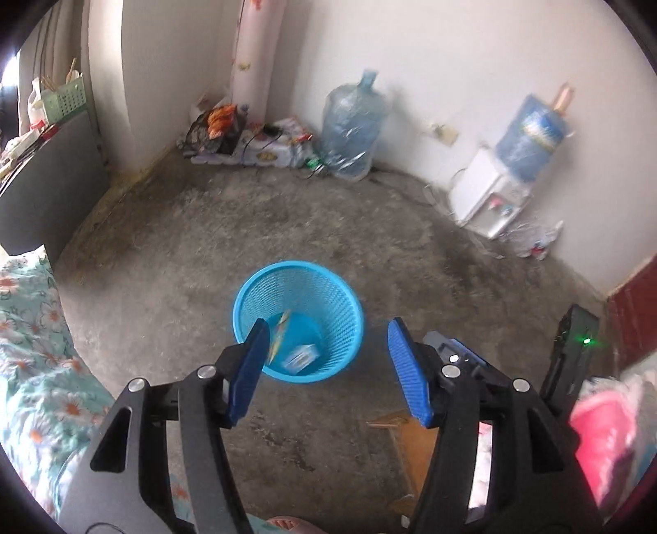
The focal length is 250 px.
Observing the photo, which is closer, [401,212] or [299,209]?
[299,209]

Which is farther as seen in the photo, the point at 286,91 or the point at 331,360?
the point at 286,91

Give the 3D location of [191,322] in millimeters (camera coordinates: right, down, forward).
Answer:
(-383, 169, 611)

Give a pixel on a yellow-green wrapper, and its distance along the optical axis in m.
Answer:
(280, 334), 0.629 m

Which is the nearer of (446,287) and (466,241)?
(446,287)

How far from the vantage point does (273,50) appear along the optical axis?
0.767m

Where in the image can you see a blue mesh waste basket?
(299,321)

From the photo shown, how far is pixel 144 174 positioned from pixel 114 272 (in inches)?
19.75

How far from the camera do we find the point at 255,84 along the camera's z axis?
2.791ft

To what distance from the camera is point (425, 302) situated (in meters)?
0.832

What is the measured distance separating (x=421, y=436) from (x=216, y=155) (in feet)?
3.799

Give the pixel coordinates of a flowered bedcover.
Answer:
[33, 362]

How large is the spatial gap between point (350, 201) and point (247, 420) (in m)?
0.872

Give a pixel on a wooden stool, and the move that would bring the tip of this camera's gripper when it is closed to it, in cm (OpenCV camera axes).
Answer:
(415, 440), offset (17.8, 33.8, 27.7)

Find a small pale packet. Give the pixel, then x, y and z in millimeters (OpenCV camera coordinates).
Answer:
[302, 358], at (-71, 248, 607)

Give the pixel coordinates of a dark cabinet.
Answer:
[45,181]

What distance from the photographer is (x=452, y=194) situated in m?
1.218

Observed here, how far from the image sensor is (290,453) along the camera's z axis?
488 mm

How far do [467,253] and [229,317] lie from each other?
39.69 inches

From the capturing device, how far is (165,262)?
0.680m

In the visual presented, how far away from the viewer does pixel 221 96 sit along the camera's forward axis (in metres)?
1.023

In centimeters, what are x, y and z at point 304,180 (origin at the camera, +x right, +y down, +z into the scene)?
(-10.8, -34.4, 103.1)

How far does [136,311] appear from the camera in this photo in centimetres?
57.1
